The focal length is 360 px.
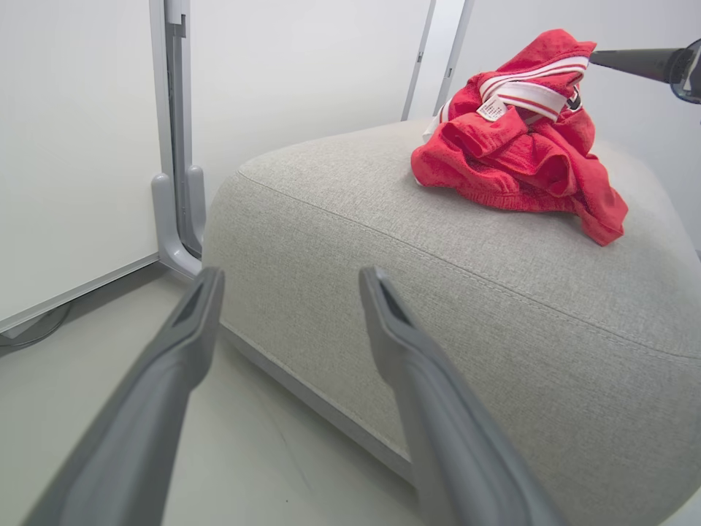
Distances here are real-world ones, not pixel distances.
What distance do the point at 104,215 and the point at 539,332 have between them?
627mm

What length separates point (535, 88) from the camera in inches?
13.90

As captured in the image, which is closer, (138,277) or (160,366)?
(160,366)

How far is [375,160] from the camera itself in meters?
0.451

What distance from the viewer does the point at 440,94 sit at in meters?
1.396

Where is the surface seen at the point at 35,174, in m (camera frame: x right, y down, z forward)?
(-0.436, -0.123, 0.430)

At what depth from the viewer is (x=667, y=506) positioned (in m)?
0.286

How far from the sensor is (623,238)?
364mm

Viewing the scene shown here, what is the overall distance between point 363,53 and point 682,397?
1.058m

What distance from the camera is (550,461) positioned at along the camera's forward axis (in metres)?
0.297

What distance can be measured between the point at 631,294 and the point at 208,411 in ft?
1.675

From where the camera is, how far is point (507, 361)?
295mm

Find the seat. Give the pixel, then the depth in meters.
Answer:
(457,293), 0.311 meters

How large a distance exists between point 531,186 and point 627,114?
104.5cm

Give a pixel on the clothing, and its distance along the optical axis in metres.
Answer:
[515, 153], 0.357 metres

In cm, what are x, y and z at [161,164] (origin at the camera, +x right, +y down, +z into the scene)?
(-34.5, -18.0, 60.6)

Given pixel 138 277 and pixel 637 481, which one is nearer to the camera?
pixel 637 481

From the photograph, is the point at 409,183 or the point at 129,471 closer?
the point at 129,471

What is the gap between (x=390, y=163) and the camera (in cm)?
44.6

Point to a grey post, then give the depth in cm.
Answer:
(175,147), 63.2 cm
